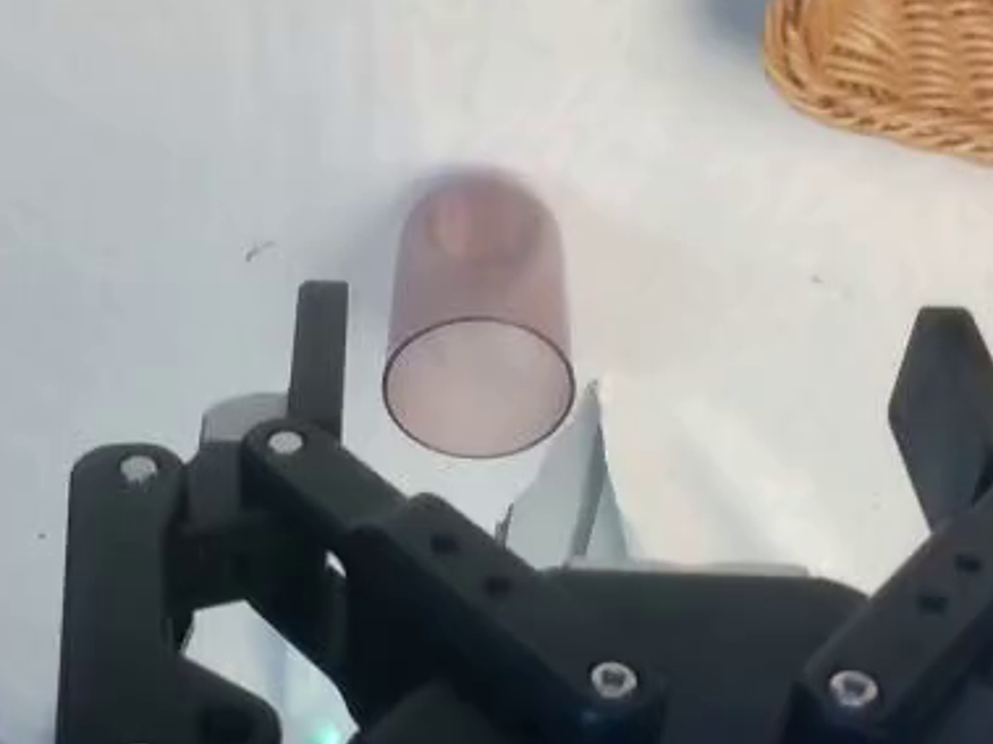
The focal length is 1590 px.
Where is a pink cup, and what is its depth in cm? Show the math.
Location: (480, 315)
Opposite edges: (391, 314), (567, 314)
Apparent size = 567 - 391 = 176 px
Physical size: about 6.3 cm
Distance = focal length * physical size / apparent size = 1590 * 6.3 / 176 = 56.9 cm
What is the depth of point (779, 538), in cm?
75.7
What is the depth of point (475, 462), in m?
0.727
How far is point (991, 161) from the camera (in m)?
0.526
